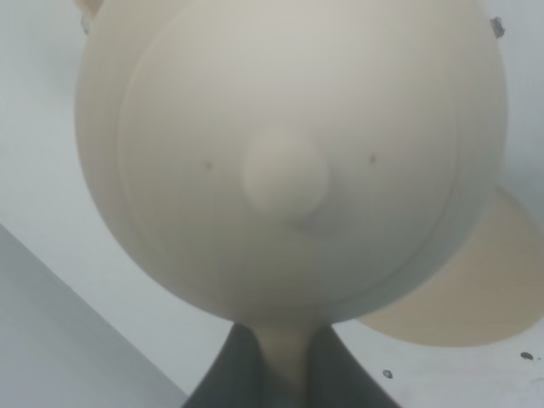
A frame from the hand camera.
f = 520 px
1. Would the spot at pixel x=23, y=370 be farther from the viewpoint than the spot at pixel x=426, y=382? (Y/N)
Y
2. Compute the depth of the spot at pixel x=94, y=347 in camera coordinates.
495 mm
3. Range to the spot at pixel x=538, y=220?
209 mm
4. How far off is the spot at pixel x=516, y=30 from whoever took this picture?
166 mm
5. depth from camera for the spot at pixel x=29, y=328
471 mm
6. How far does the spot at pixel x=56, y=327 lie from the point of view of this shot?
482 mm
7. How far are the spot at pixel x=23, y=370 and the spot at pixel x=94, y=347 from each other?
63 mm
